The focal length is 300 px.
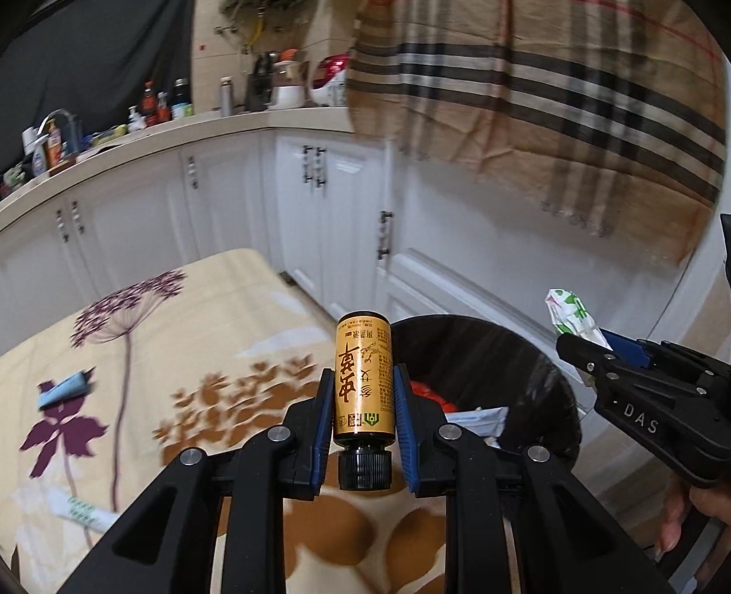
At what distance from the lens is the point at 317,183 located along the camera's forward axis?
2.568ft

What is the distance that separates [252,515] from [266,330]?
206 millimetres

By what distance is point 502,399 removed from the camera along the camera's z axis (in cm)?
34.9

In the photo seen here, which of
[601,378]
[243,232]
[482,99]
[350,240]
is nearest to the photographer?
[601,378]

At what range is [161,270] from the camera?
0.887 metres

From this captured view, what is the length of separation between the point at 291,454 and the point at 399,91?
538 mm

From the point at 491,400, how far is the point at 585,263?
243 millimetres

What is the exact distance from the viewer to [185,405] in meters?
0.175

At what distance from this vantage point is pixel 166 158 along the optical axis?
70.8 cm

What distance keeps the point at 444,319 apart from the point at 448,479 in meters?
0.334

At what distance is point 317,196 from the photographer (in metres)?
0.841

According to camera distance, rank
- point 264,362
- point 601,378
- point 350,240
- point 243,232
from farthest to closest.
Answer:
point 243,232
point 350,240
point 264,362
point 601,378

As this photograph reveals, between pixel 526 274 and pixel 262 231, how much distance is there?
3.243 feet

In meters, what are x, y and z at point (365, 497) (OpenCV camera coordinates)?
(0.000, 0.113, 0.138)

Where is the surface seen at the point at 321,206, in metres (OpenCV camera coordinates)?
(-0.130, -0.269, 0.839)

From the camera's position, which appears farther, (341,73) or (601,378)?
(341,73)

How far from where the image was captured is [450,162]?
15.50 inches

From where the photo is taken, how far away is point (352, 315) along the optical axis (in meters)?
0.122

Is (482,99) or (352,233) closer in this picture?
(482,99)

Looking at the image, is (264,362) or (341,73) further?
(341,73)

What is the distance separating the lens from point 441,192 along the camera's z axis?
503 mm

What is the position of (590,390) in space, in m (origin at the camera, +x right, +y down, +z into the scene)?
(0.389, 0.159, 0.377)

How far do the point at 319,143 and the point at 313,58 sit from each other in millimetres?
774
